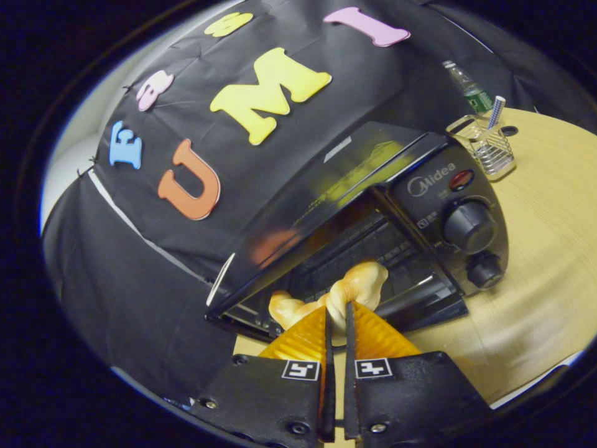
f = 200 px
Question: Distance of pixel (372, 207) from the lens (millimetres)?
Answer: 114 mm.

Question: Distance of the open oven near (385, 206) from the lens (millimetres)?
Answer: 112 mm.

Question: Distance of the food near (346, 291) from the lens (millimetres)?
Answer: 132 mm.

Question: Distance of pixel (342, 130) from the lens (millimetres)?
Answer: 526 mm.

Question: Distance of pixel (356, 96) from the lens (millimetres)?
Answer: 459 mm.

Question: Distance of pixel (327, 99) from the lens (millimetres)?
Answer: 489 mm.

